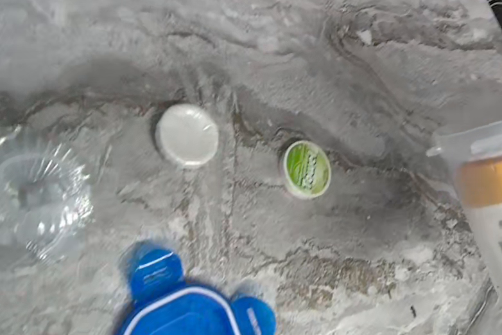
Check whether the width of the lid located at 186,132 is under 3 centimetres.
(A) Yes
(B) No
(B) No
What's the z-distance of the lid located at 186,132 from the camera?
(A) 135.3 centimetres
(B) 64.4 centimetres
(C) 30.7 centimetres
(C) 30.7 centimetres
